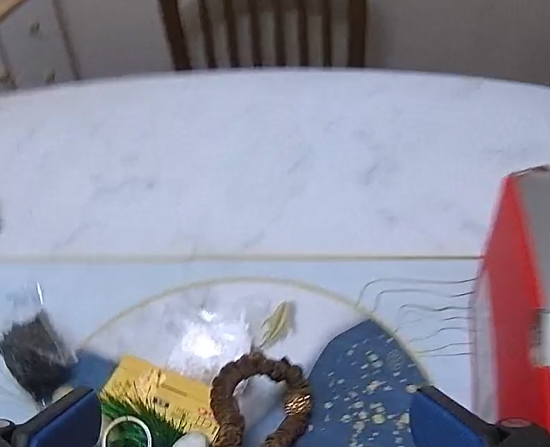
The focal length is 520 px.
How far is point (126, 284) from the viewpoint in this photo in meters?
0.36

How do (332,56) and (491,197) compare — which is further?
(332,56)

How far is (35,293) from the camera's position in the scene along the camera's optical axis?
362 mm

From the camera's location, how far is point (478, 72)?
1.26 meters

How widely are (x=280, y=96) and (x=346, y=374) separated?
339 mm

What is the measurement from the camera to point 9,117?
581 millimetres

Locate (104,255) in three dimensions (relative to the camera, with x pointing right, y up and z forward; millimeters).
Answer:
(-132, -23, 387)

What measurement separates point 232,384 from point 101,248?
0.628ft

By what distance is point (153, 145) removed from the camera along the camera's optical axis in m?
0.49

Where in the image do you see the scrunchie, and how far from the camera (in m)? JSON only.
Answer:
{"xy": [262, 413], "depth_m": 0.283}

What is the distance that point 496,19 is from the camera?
1.16 m

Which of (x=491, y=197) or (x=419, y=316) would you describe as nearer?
(x=419, y=316)

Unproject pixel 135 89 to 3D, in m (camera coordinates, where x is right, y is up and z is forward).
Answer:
(-0.165, 0.162, 0.592)

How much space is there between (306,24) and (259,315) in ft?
3.05

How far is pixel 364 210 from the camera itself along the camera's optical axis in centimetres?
40.4

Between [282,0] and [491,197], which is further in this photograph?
[282,0]

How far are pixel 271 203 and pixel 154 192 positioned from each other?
10.4cm

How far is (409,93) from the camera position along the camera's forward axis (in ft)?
1.77
